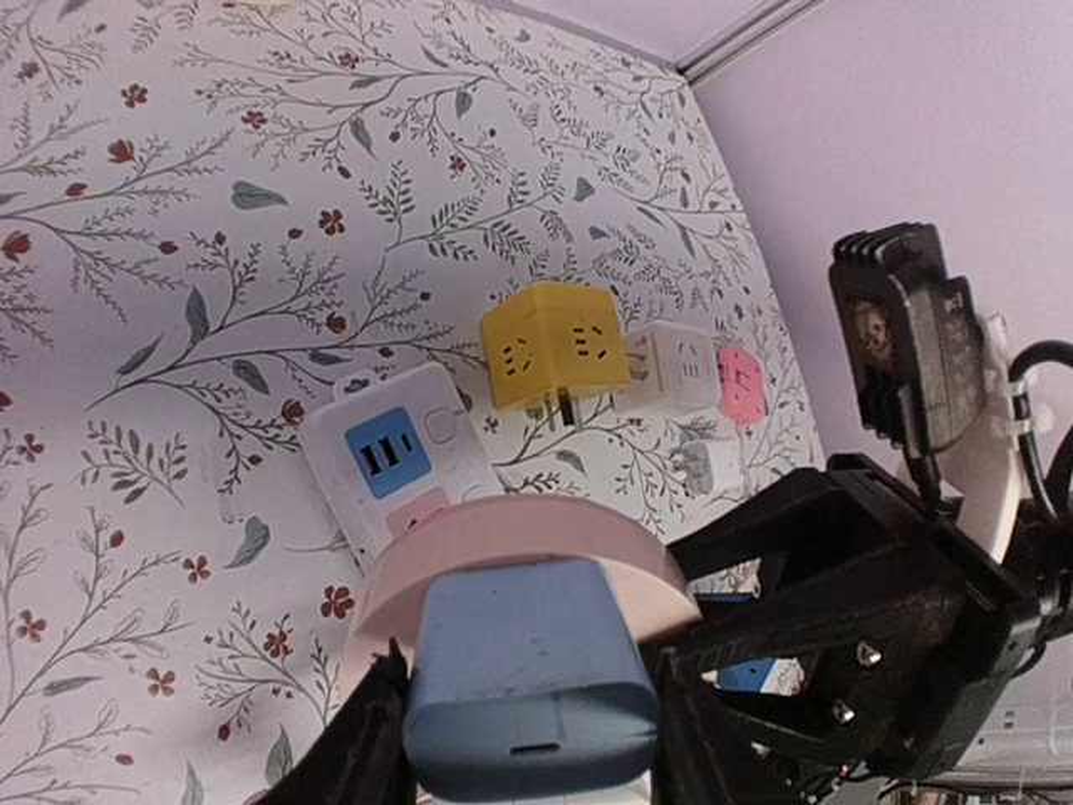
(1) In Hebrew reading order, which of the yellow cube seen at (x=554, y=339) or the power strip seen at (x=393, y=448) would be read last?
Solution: the power strip
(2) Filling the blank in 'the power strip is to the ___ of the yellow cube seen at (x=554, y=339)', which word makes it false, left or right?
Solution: right
